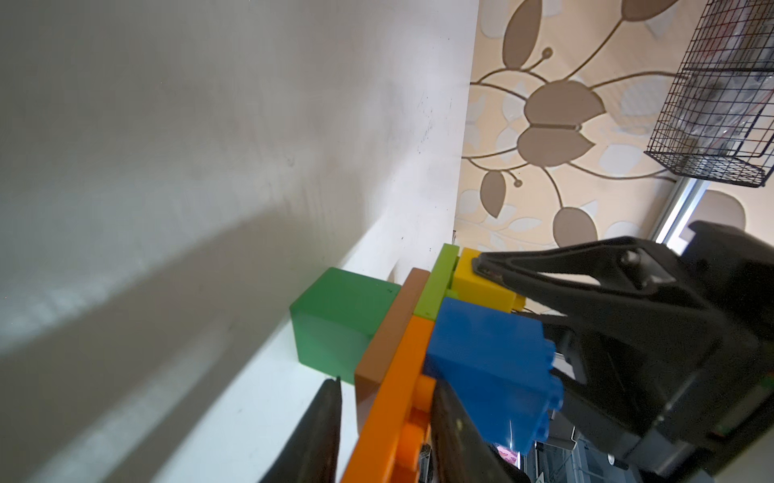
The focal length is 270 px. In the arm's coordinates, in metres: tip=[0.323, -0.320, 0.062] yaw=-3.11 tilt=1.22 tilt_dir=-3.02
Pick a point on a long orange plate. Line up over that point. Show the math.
Long orange plate: at (394, 401)
Going straight down, the gripper lands at: (279, 357)
Error right in the picture ≈ -0.013 m (measured parallel to the ground, though from here the point appears right of the landing spot)
Error up in the picture ≈ 0.013 m (measured parallel to the ground, though from here the point appears below the landing spot)
Picture right, in the arm's axes = (cos(yaw), sin(yaw)) = (cos(-3.11), sin(-3.11)) = (-1.000, -0.032)
Picture up, in the arm's axes = (-sin(yaw), cos(yaw)) = (0.032, -1.000)
Move = error right × picture right + error up × picture up = -0.013 × (-1.000, -0.032) + 0.013 × (0.032, -1.000) = (0.013, -0.013) m
New position = tip + move = (0.323, -0.320) + (0.013, -0.013) = (0.336, -0.333) m
Distance to move = √(0.013² + (-0.013)²) = 0.018 m
Lined up before the move (within 0.02 m)? 0.018 < 0.02, so yes
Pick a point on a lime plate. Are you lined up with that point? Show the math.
Lime plate: at (440, 279)
Going straight down, the gripper lands at: (279, 357)
Error right in the picture ≈ 0.050 m
Error up in the picture ≈ 0.017 m
Picture right, in the arm's axes = (cos(yaw), sin(yaw)) = (cos(-3.11), sin(-3.11)) = (-1.000, -0.032)
Picture up, in the arm's axes = (-sin(yaw), cos(yaw)) = (0.032, -1.000)
Move = error right × picture right + error up × picture up = 0.050 × (-1.000, -0.032) + 0.017 × (0.032, -1.000) = (-0.049, -0.019) m
New position = tip + move = (0.323, -0.320) + (-0.049, -0.019) = (0.274, -0.339) m
Distance to move = √((-0.049)² + (-0.019)²) = 0.053 m
Lined up (within 0.02 m)? 0.053 ≥ 0.02, so no
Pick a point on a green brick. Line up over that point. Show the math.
Green brick: at (340, 317)
Going straight down, the gripper lands at: (279, 357)
Error right in the picture ≈ 0.012 m
Error up in the picture ≈ 0.015 m
Picture right, in the arm's axes = (cos(yaw), sin(yaw)) = (cos(-3.11), sin(-3.11)) = (-1.000, -0.032)
Picture up, in the arm's axes = (-sin(yaw), cos(yaw)) = (0.032, -1.000)
Move = error right × picture right + error up × picture up = 0.012 × (-1.000, -0.032) + 0.015 × (0.032, -1.000) = (-0.012, -0.015) m
New position = tip + move = (0.323, -0.320) + (-0.012, -0.015) = (0.311, -0.335) m
Distance to move = √((-0.012)² + (-0.015)²) = 0.019 m
Lined up before the move (within 0.02 m)? 0.019 < 0.02, so yes
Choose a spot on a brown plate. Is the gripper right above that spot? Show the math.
Brown plate: at (391, 334)
Going straight down, the gripper lands at: (279, 357)
Error right in the picture ≈ 0.011 m
Error up in the picture ≈ 0.015 m
Picture right, in the arm's axes = (cos(yaw), sin(yaw)) = (cos(-3.11), sin(-3.11)) = (-1.000, -0.032)
Picture up, in the arm's axes = (-sin(yaw), cos(yaw)) = (0.032, -1.000)
Move = error right × picture right + error up × picture up = 0.011 × (-1.000, -0.032) + 0.015 × (0.032, -1.000) = (-0.011, -0.015) m
New position = tip + move = (0.323, -0.320) + (-0.011, -0.015) = (0.312, -0.335) m
Distance to move = √((-0.011)² + (-0.015)²) = 0.019 m
Lined up (within 0.02 m)? 0.019 < 0.02, so yes
